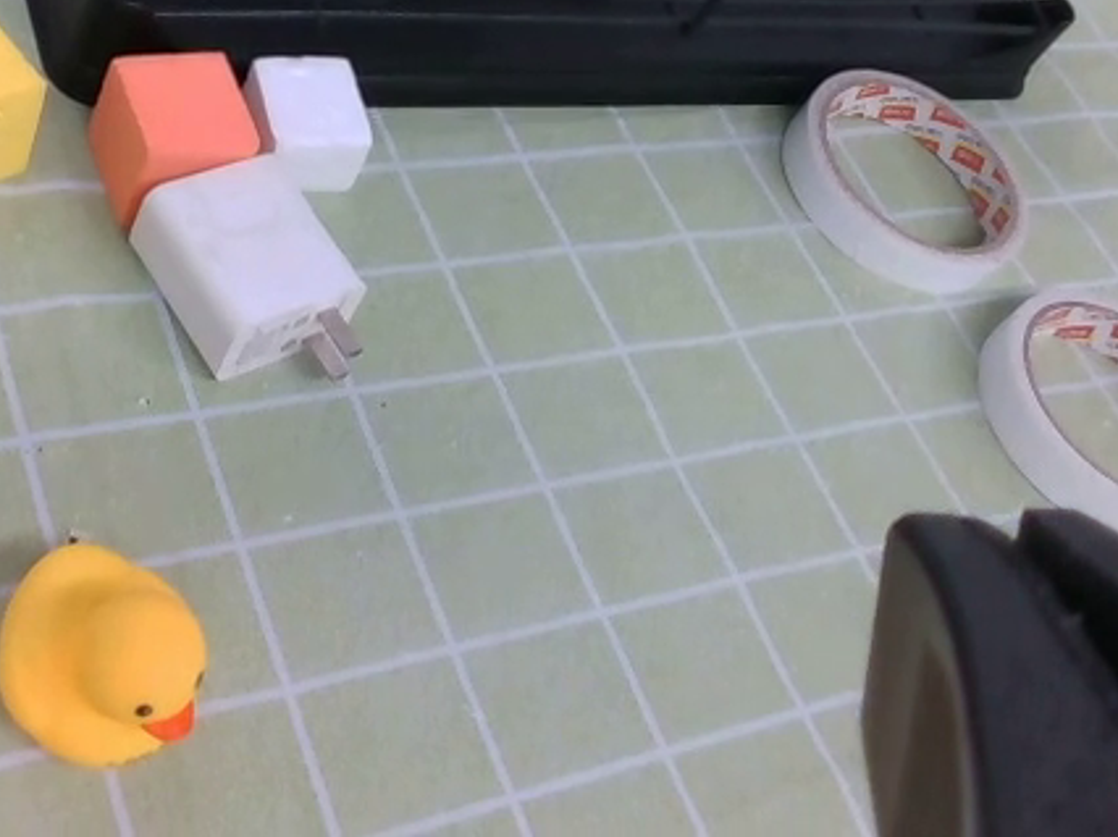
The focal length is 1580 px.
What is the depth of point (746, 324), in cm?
53.1
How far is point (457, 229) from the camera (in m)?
0.51
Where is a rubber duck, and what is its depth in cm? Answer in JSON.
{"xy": [98, 641], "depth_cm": 35.2}
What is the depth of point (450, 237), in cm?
51.1
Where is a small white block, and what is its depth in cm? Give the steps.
Position in the image: (303, 98)
Opposite edges: (255, 124), (368, 124)
Apparent size = 368 − 255 = 113 px
Physical size ≈ 3.6 cm
Distance from the camera = focal length × physical size ÷ apparent size = 1580 × 3.6 ÷ 113 = 50.3 cm
